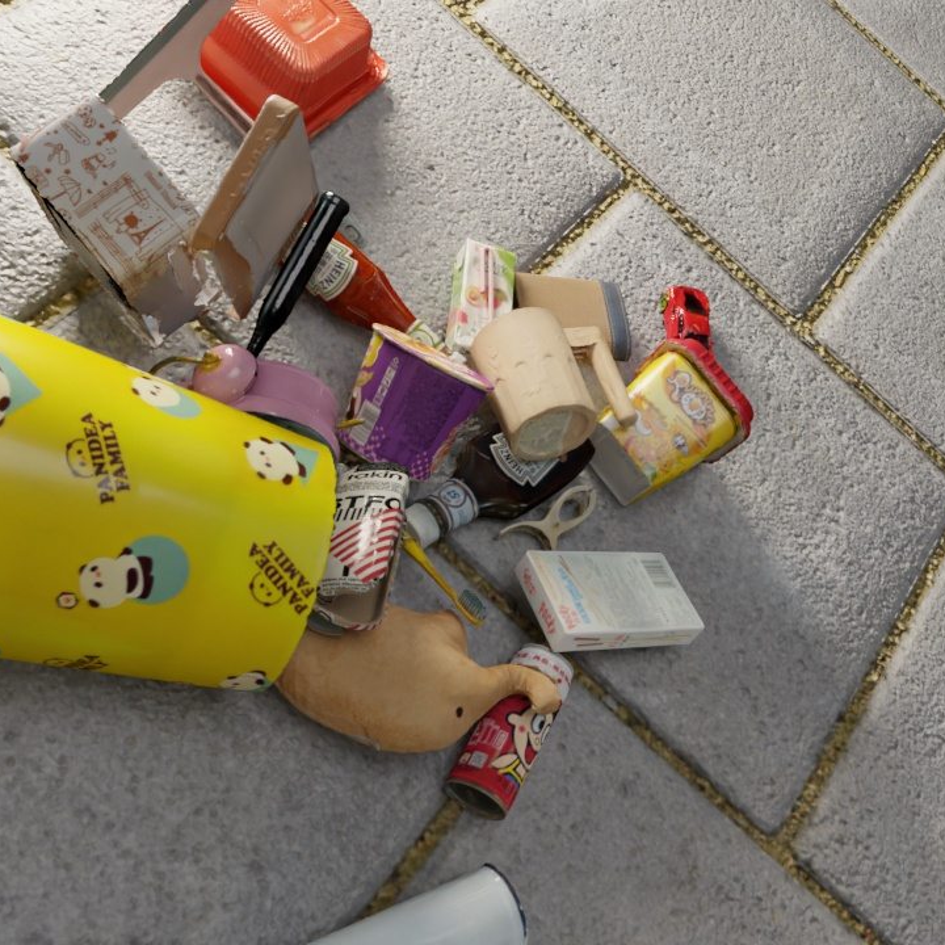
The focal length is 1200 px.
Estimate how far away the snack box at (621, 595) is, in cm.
101.3
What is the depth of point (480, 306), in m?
1.08
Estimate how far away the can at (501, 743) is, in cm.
94.3
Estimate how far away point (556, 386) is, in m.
0.99
